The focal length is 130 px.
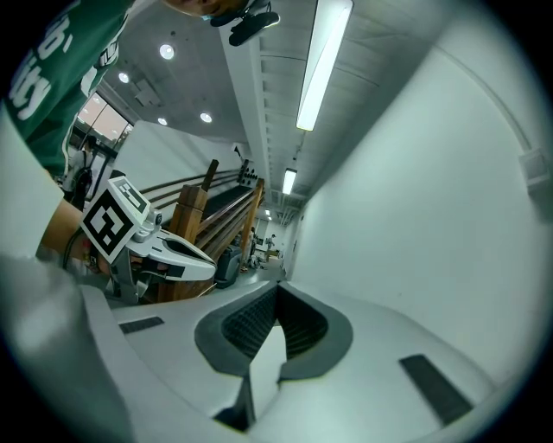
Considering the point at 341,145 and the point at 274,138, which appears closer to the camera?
the point at 341,145

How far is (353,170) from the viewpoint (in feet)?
3.528

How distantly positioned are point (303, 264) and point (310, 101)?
2207 mm

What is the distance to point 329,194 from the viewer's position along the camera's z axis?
1657 mm

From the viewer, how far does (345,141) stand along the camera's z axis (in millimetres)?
1364

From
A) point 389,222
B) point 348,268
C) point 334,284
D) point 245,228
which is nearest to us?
point 389,222

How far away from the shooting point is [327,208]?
1.655 metres

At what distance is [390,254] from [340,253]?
0.540 m

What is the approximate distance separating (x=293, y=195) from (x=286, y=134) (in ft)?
6.142

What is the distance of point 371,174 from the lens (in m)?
0.793

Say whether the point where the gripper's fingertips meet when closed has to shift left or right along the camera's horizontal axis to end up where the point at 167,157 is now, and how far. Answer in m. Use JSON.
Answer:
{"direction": "left", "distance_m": 1.921}

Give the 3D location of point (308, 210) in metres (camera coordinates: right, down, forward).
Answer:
(0.660, -0.176, 2.839)

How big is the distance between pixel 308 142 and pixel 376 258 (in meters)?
1.633

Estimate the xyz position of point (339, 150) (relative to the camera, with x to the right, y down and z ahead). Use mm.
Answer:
(820, -924, 1545)

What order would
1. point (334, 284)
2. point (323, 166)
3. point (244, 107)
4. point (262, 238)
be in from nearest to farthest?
point (334, 284) → point (244, 107) → point (323, 166) → point (262, 238)

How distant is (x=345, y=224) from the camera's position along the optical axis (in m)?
1.070

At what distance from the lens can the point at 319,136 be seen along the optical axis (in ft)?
4.825

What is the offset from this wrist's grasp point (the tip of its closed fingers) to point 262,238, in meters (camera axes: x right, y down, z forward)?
(-0.472, 0.537, 3.716)

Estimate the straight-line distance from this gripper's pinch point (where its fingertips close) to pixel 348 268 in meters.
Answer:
0.955

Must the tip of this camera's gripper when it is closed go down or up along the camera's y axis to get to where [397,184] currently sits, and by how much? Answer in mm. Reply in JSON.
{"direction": "up", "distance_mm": 232}

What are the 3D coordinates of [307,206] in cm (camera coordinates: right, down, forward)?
(66.6, -28.2, 294.9)

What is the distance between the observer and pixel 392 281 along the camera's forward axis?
0.444 m

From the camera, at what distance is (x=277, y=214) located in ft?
12.795

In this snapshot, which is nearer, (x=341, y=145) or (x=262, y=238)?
(x=341, y=145)

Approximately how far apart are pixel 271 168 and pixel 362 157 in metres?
1.810

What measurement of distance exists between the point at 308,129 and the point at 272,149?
3.193 ft

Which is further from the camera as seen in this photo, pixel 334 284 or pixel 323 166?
pixel 323 166
